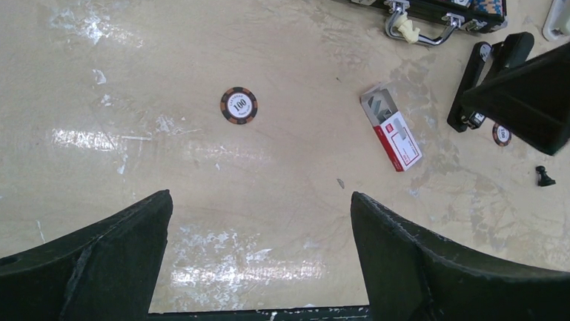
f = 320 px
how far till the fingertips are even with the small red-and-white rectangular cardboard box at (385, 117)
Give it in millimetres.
Approx. 208 millimetres.
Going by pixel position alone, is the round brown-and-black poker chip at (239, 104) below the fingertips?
No.
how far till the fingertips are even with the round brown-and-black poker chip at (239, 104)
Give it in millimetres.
Approx. 177 millimetres.
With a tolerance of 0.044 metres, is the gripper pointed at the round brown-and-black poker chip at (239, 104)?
No.
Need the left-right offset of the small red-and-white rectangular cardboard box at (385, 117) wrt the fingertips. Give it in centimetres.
Right: 14.2 centimetres.
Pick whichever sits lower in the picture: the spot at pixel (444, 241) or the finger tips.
The spot at pixel (444, 241).
